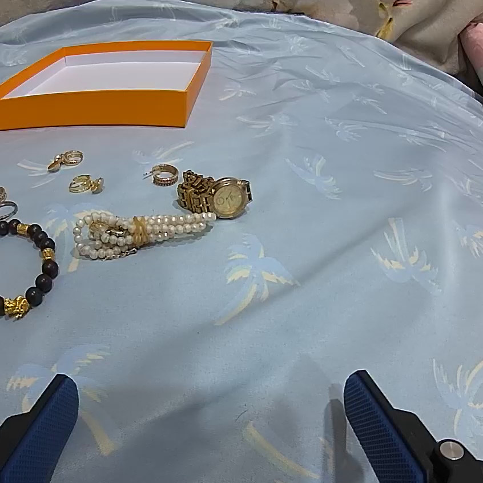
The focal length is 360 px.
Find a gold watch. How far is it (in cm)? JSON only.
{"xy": [224, 197], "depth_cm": 18.3}
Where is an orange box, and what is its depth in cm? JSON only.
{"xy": [151, 73], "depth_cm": 35.8}
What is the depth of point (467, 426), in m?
0.115
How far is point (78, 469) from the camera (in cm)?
10.2
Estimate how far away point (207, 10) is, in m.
0.432
